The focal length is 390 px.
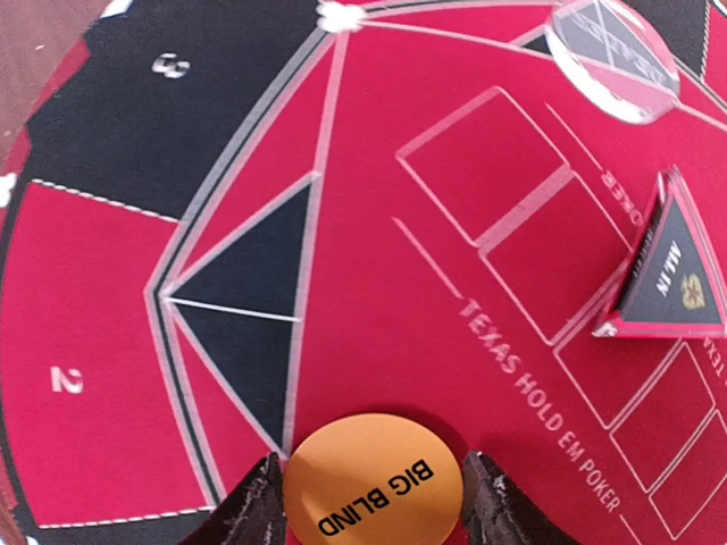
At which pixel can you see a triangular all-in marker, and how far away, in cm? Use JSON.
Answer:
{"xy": [670, 273], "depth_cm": 10.1}

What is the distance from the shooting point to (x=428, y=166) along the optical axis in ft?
0.36

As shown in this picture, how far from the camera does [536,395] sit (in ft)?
0.33

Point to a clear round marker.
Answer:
(611, 58)

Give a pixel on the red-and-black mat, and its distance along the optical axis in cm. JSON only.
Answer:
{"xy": [103, 285], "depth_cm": 10.3}

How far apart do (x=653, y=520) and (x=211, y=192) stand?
0.635 feet

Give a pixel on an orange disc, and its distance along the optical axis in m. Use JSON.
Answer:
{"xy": [373, 477], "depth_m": 0.089}

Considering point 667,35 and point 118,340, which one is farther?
point 667,35

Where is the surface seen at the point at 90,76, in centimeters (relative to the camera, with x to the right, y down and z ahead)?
(-11.2, -7.7, 11.3)

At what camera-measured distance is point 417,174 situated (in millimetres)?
109

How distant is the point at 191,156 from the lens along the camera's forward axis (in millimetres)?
109

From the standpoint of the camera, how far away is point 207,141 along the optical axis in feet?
0.36

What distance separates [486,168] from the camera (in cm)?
11.0

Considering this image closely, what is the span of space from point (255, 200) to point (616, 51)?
0.14 meters

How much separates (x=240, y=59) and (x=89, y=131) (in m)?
0.06

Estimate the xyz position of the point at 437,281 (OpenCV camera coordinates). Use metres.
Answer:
(0.019, 0.003, 0.105)

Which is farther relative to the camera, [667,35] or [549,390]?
[667,35]

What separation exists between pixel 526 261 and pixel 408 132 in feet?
0.17

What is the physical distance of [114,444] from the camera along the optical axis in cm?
9.6

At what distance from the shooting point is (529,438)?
0.10 m
